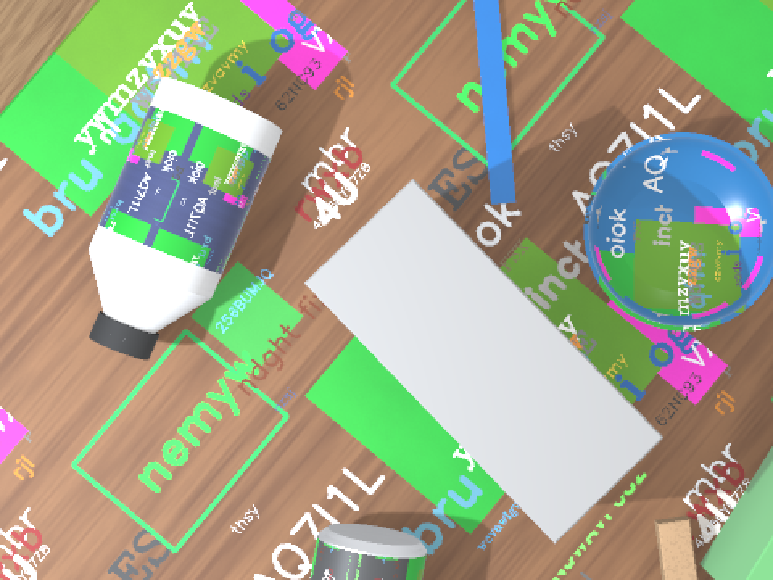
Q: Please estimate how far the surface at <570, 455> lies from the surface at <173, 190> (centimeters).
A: Approximately 21.6 cm
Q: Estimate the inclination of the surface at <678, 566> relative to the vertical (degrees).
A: Approximately 90°
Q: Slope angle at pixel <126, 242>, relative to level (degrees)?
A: Approximately 15°
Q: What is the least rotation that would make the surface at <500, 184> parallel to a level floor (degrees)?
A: Approximately 0°
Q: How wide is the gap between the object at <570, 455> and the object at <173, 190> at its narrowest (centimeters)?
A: Approximately 4.9 cm
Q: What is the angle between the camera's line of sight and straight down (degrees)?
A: Approximately 5°
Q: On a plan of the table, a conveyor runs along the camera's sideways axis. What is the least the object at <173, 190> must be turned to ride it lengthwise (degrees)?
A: Approximately 67°
